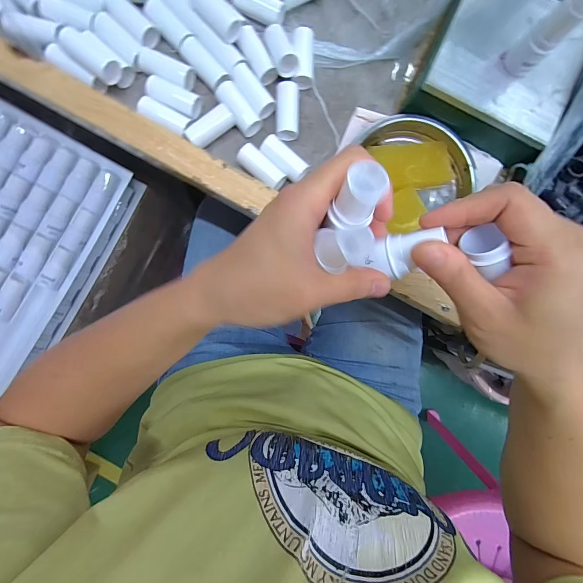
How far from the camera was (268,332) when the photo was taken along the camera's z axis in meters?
0.449

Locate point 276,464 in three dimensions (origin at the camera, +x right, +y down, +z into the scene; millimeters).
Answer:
(-11, 124, 221)

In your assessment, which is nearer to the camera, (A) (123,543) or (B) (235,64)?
(A) (123,543)

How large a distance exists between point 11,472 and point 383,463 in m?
0.292

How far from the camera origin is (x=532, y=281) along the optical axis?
0.152m

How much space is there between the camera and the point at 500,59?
268mm

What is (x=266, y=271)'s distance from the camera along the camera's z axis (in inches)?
6.34

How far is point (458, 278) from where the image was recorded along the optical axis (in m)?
0.162

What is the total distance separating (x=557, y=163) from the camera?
27.1 cm

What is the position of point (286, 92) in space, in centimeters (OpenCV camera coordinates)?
(-0.4, -18.6, 29.0)

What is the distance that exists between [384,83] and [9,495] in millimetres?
436

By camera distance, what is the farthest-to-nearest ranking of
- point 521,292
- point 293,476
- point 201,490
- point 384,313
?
1. point 384,313
2. point 293,476
3. point 201,490
4. point 521,292

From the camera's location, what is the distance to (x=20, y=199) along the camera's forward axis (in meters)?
0.397

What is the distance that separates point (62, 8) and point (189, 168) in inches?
7.22

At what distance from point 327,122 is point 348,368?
29.2 cm

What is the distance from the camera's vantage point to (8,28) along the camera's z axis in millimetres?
267

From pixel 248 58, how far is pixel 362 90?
4.50 inches

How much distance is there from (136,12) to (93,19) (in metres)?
0.037

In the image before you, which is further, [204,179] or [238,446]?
[204,179]

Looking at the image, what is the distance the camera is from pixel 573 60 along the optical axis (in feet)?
0.901

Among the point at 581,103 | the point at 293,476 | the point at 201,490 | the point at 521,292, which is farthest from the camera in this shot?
the point at 581,103

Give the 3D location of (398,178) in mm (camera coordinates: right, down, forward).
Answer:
(103, -108, 295)

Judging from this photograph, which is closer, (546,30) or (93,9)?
(546,30)
